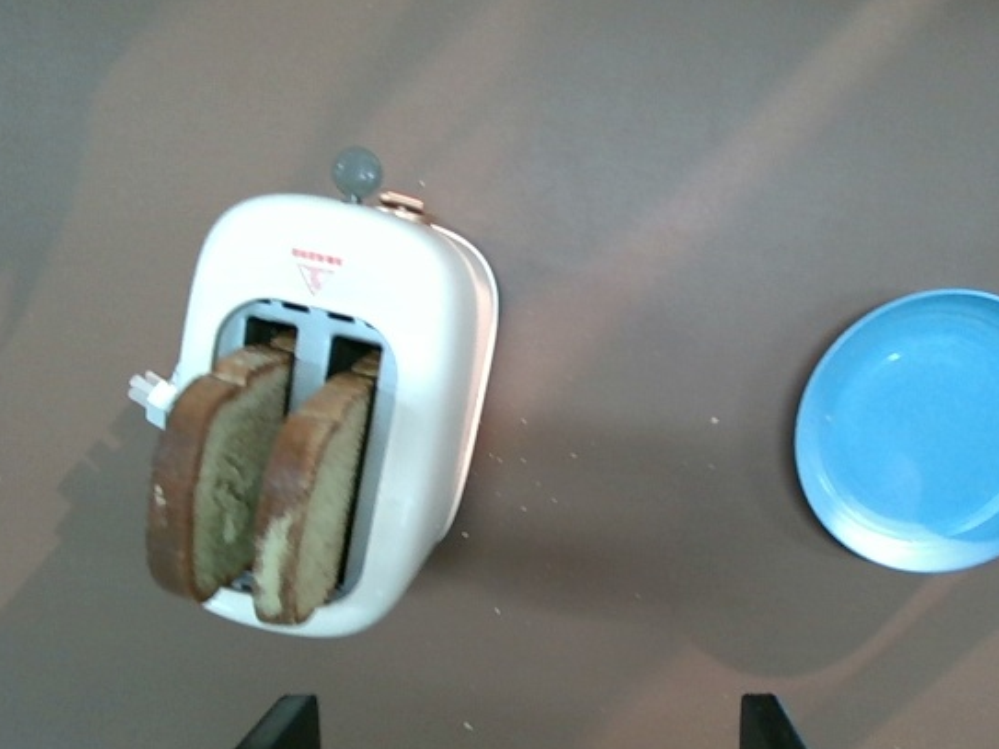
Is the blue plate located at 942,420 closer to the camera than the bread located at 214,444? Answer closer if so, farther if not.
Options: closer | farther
farther
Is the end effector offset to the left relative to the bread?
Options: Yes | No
No
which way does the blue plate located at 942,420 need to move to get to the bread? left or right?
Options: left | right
left
